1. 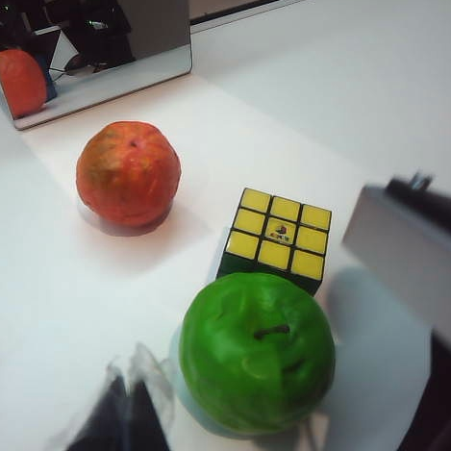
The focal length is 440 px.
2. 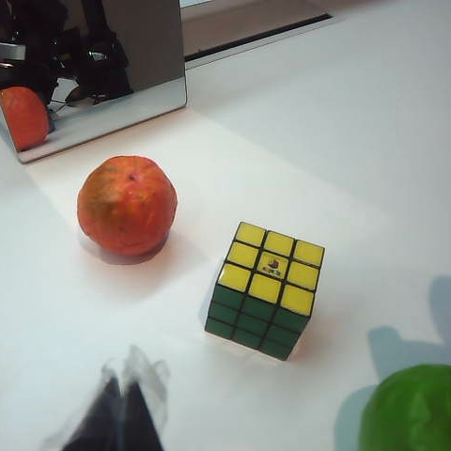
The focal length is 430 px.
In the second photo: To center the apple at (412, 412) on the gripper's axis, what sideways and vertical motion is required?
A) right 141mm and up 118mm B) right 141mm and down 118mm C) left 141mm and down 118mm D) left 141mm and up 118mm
B)
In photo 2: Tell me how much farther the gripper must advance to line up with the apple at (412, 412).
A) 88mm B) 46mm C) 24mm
A)
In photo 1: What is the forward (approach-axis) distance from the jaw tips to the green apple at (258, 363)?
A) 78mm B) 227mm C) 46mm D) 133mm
A)
